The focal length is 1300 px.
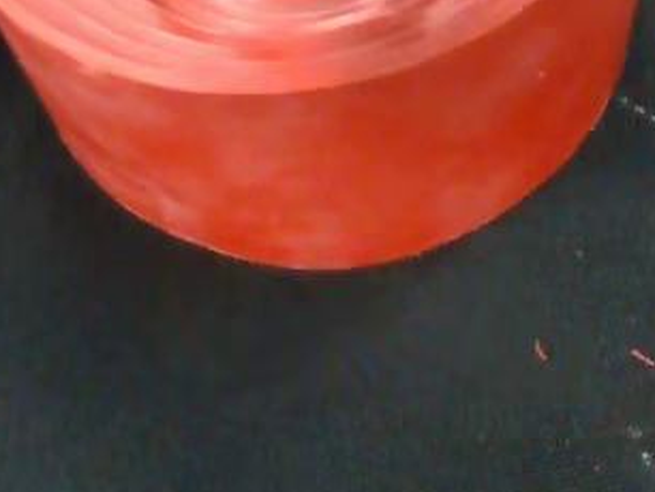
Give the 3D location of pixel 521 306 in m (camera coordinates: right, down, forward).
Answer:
(0.026, 0.008, 0.180)

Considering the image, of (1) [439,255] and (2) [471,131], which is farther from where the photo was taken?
(1) [439,255]

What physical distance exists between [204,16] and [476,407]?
0.063 metres

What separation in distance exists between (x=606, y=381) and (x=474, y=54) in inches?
2.07

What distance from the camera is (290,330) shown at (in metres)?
0.182

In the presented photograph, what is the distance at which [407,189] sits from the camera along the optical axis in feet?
0.551

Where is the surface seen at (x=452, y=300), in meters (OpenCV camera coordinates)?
(0.017, 0.008, 0.182)

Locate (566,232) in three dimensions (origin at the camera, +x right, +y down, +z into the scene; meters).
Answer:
(0.033, -0.002, 0.184)

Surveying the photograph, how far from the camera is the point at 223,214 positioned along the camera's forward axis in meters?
0.175

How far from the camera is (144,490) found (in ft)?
0.572

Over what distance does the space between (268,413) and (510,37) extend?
0.062 m

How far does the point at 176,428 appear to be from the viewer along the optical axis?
0.583 ft

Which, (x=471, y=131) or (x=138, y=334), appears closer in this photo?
(x=471, y=131)

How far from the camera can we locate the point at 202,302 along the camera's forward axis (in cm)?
18.5

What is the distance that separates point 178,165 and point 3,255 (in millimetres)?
41

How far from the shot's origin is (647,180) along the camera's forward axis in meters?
0.186

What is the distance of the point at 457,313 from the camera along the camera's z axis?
18.1 centimetres

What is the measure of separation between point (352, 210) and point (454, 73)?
0.095 ft

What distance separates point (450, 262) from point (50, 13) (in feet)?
0.215

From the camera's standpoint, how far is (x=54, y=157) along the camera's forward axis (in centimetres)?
19.8
